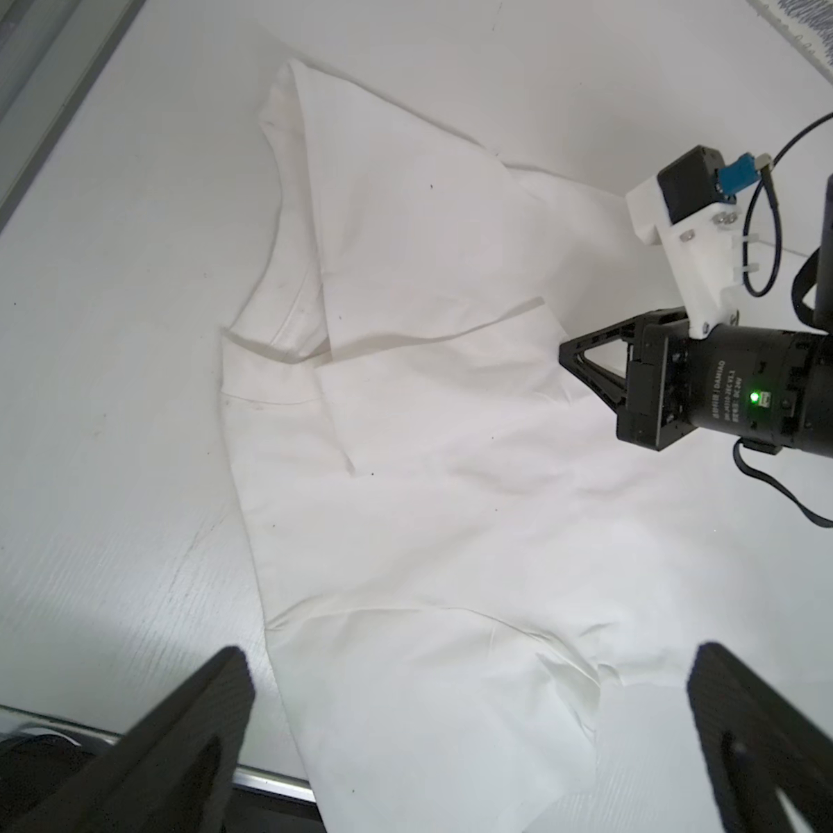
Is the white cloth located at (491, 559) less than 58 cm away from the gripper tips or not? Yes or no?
yes
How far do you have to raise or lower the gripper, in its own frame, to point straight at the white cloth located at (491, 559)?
down by 15.8 cm
